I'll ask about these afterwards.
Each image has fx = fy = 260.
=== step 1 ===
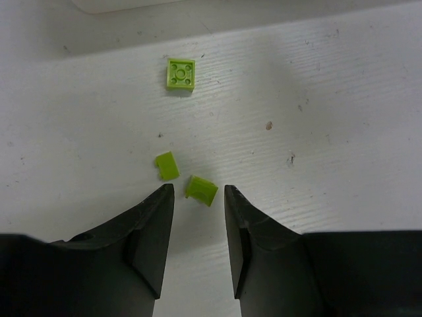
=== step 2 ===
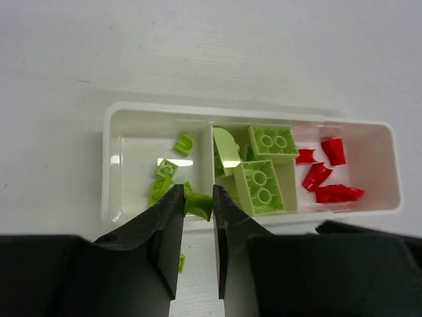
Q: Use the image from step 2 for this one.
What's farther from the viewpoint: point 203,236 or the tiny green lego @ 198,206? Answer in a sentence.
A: From the camera's viewpoint, the farther of point 203,236 and the tiny green lego @ 198,206 is point 203,236.
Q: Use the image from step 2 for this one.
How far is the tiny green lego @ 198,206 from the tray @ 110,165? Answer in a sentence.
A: A straight line from the tiny green lego @ 198,206 to the tray @ 110,165 would be 3.6 inches long.
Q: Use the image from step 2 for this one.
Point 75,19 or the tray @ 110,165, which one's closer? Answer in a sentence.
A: Of the tray @ 110,165 and point 75,19, nearest the camera position is the tray @ 110,165.
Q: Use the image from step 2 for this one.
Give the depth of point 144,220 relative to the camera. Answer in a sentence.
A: Along the camera's viewing axis, point 144,220 is 3.6 inches out.
